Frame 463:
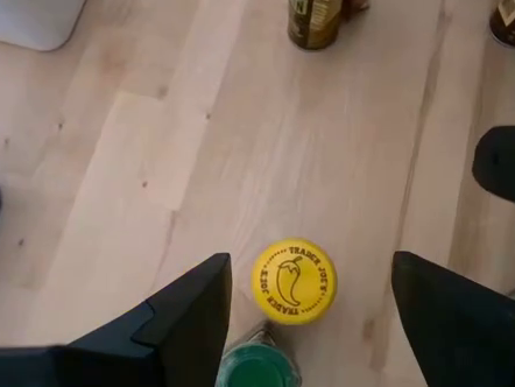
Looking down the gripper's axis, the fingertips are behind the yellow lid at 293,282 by 0.087 m.
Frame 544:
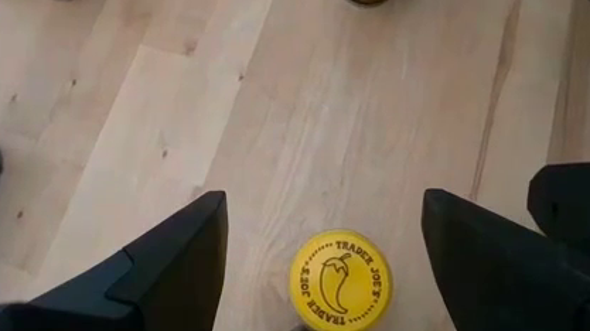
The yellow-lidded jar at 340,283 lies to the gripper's right.
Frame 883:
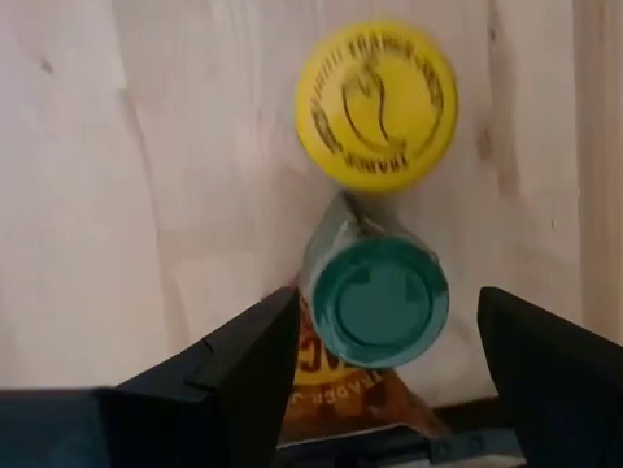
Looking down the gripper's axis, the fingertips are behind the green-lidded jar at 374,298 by 0.018 m.
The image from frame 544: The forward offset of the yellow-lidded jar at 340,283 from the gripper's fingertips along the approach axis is 0.080 m.
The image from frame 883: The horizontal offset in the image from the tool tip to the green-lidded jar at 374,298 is 0.003 m to the left.
